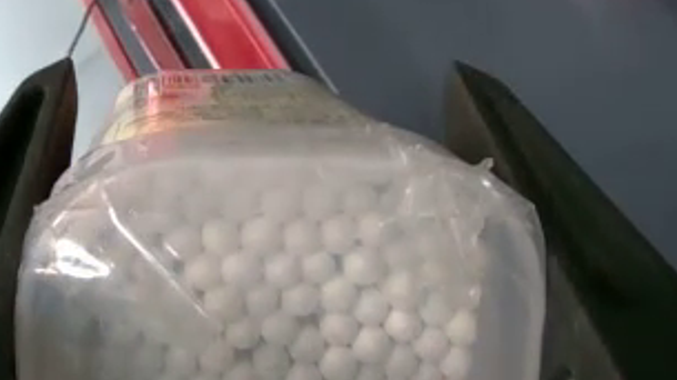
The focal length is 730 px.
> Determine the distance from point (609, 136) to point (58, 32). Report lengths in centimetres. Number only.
125.4
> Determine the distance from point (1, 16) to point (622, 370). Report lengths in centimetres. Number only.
148.4
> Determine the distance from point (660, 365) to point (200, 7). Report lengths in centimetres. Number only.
28.2
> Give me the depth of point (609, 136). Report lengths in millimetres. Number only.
294
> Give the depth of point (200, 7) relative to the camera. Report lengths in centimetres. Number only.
32.7
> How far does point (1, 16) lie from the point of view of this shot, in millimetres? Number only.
1338
